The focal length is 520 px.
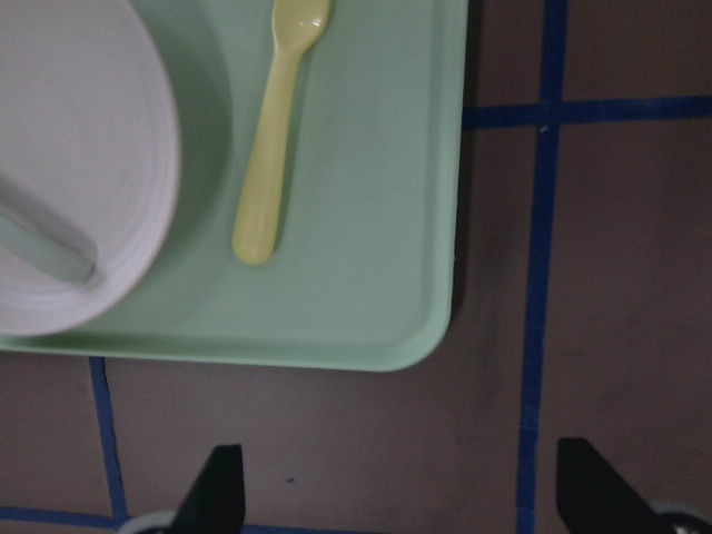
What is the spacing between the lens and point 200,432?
29.5cm

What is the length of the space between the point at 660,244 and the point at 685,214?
0.017 meters

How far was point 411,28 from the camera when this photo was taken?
23.3 cm

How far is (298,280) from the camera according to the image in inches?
10.48

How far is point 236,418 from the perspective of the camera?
0.952 feet

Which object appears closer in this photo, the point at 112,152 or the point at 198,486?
the point at 198,486

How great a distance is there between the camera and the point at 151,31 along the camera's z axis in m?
0.250

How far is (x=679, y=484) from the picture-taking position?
263mm

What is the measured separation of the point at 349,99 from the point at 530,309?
13.4 centimetres

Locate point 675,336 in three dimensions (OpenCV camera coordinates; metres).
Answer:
(0.152, 0.032, 0.246)

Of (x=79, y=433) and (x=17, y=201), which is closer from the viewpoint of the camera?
(x=17, y=201)

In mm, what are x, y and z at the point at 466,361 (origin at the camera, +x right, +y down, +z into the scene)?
(56, 47, 263)

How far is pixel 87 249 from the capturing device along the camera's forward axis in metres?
0.273

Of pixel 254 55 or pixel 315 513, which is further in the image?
pixel 315 513

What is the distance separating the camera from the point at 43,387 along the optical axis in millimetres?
303

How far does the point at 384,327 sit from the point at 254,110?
0.412 ft

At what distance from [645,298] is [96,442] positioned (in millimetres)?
312

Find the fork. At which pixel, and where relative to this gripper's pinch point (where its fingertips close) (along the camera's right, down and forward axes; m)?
(278, 134), offset (-0.049, -0.122, 0.084)
